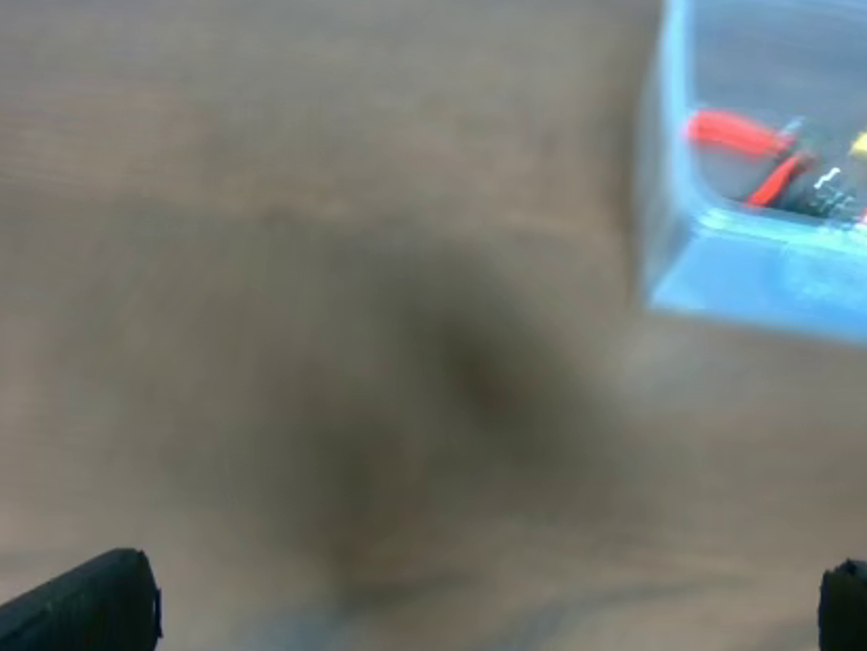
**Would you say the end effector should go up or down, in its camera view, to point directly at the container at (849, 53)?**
up

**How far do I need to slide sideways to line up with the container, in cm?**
right: 21.1 cm

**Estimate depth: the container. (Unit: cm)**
39.9 cm

